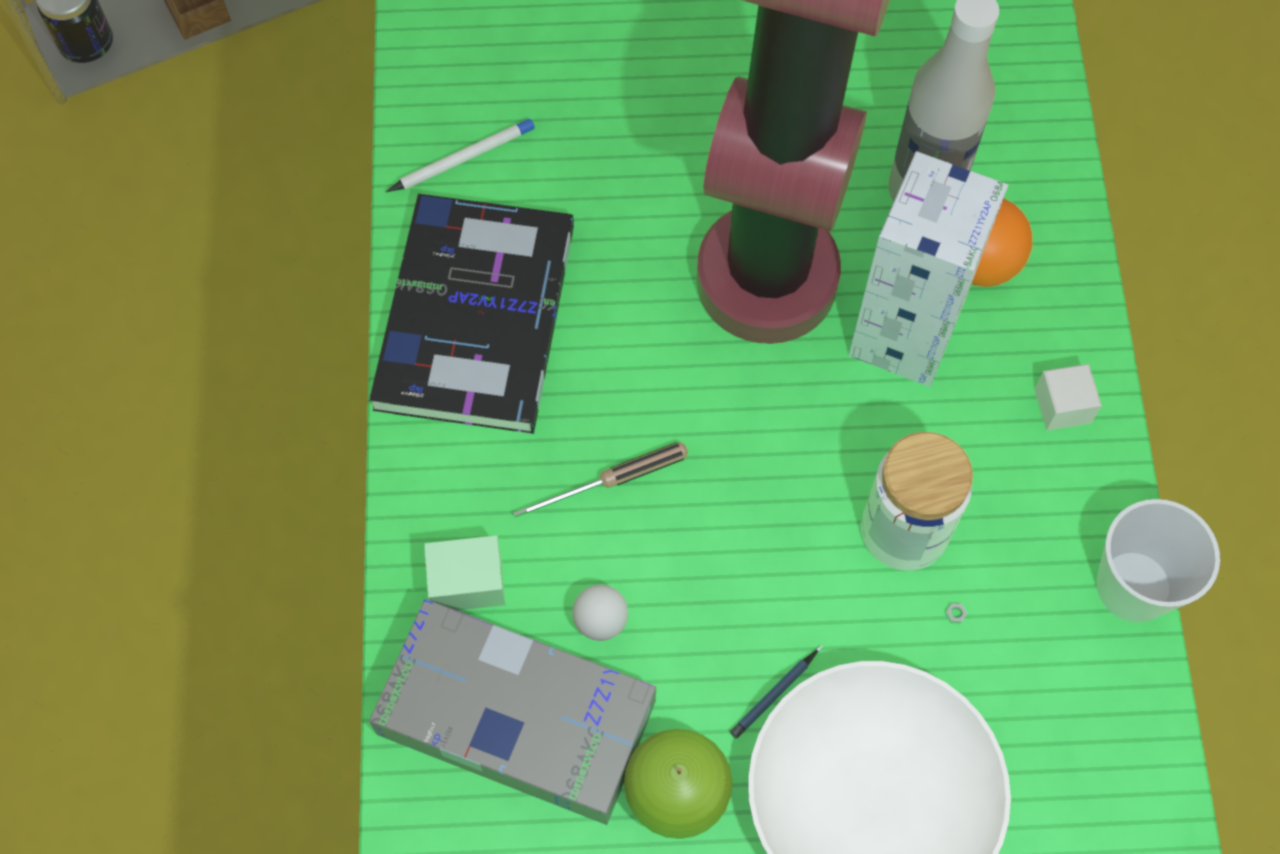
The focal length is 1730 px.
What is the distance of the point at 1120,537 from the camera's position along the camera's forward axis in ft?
4.05

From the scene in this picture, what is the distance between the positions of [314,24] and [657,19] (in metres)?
0.99

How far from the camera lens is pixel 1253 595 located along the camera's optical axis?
2.00 meters

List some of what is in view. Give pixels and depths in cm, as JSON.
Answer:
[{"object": "ball", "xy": [600, 612], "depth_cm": 120.9}, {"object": "bottle", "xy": [950, 95], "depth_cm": 123.6}]

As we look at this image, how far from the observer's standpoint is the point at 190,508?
6.691ft

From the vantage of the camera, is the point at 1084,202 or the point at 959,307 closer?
the point at 959,307

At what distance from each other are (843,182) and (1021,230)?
21.9 cm

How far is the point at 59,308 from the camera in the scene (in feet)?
7.03

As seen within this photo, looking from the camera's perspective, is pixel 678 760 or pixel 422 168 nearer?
pixel 678 760

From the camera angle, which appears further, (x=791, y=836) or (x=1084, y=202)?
(x=1084, y=202)

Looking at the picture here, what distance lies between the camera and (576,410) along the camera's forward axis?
4.308ft

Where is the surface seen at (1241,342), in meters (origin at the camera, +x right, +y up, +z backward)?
(0.739, 0.104, -2.126)

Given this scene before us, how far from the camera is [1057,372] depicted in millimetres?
1287

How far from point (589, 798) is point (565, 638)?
131 mm

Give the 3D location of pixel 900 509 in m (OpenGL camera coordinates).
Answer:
(0.176, -0.056, -1.167)

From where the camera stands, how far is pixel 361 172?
2.22 meters

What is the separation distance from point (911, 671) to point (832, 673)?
2.12 inches

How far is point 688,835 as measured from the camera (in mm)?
1149
